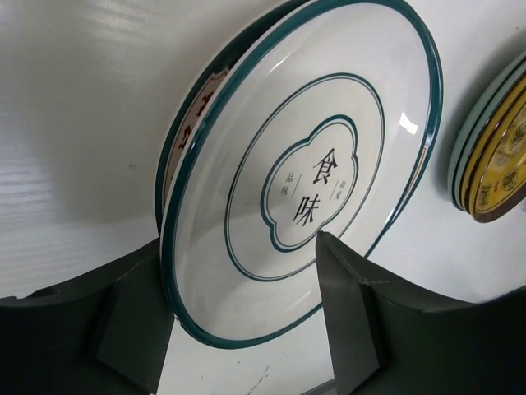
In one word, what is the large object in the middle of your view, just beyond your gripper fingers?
Plate
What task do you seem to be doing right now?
I seem to be picking up or stacking plates on a white surface.
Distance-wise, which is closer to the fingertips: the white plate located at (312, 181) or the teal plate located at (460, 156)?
the white plate
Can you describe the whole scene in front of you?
My two dark gripper fingers are at the bottom of the view, by a large white oval-looking dish with a teal rim and Chinese characters in its centre. Another dish with a dark green rim and some reddish patterning is partly hidden behind it. At the right edge is a small stack of green and yellow dishes, all on a glossy white surface.
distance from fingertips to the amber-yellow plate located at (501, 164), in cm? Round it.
24 cm
